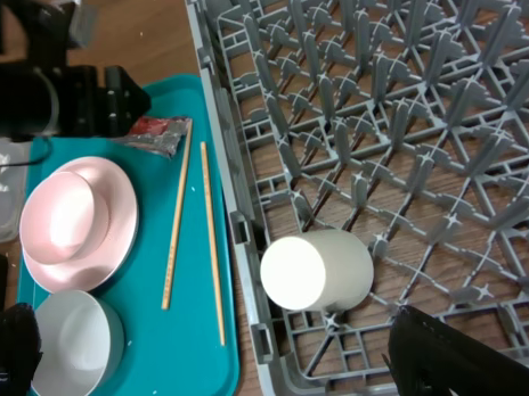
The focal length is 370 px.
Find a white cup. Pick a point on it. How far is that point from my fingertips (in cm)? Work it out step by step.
Where the fingertips would meet: at (211, 325), depth ≈ 9.5 cm
White cup: at (318, 261), depth ≈ 27.3 cm
Forward = object depth − fingertip depth = 27.3 − 9.5 = 17.8 cm
Right of the fingertips ≈ 7.9 cm
Down from the fingertips ≈ 1.8 cm
Distance = √(forward² + right² + down²) = √(17.8² + 7.9² + 1.8²) = 19.6 cm
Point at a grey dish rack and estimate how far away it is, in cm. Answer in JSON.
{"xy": [348, 56], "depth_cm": 42.0}
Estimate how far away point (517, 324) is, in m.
0.292
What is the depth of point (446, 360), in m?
0.073
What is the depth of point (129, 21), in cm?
60.0
